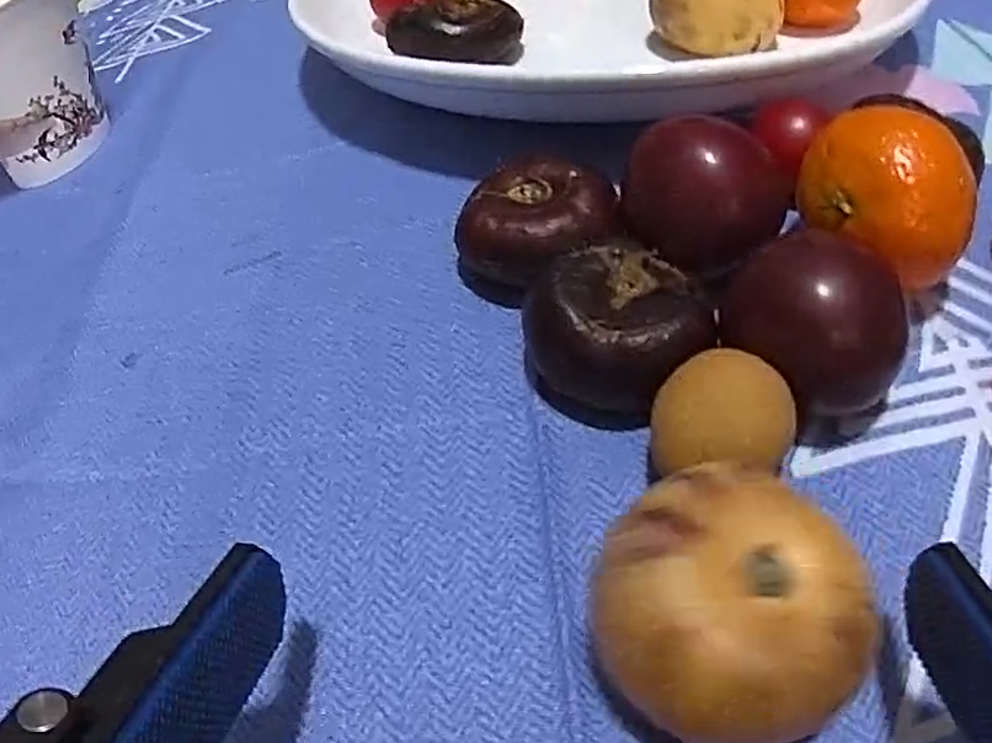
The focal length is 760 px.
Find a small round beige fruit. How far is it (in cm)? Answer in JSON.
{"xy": [721, 412], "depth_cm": 13.4}
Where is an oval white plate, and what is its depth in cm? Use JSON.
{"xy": [604, 86], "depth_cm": 19.1}
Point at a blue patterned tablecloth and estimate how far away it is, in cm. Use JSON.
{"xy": [174, 332], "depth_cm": 18.6}
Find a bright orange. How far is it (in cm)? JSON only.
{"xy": [888, 193], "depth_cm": 15.6}
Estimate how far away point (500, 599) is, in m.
0.134
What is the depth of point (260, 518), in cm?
14.6
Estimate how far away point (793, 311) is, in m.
0.141
